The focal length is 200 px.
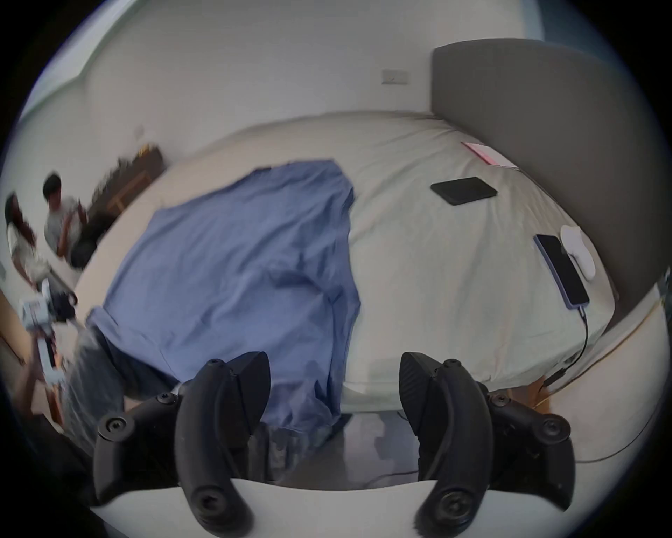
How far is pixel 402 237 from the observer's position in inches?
11.07

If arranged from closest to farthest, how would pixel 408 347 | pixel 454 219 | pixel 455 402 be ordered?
pixel 455 402, pixel 408 347, pixel 454 219

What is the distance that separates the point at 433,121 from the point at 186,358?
1.327 metres

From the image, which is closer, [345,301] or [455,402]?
[455,402]

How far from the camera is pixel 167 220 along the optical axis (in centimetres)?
44.0

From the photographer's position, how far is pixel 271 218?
1.120 ft

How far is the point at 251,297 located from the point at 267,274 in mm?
36

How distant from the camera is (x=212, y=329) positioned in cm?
21.6

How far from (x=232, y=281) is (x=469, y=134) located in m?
1.066

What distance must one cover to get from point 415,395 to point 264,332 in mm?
174

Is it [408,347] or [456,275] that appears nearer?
[408,347]

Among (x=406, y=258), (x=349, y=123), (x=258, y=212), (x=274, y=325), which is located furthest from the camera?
(x=349, y=123)

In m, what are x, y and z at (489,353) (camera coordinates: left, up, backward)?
(-0.167, -0.092, -0.163)

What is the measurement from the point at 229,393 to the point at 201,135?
184.3 centimetres

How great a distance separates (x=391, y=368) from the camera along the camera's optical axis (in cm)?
17.6

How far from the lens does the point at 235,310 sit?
0.229 m

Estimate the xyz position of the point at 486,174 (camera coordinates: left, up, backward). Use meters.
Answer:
(-0.403, 0.254, -0.394)

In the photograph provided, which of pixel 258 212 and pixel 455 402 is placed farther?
pixel 258 212

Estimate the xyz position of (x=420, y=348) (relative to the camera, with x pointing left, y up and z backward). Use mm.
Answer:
(-87, -81, -183)

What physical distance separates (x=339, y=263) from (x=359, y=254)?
3.3 centimetres

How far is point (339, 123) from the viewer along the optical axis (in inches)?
31.82

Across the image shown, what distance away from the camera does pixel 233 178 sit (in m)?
0.523

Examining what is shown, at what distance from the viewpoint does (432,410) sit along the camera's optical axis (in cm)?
6.4
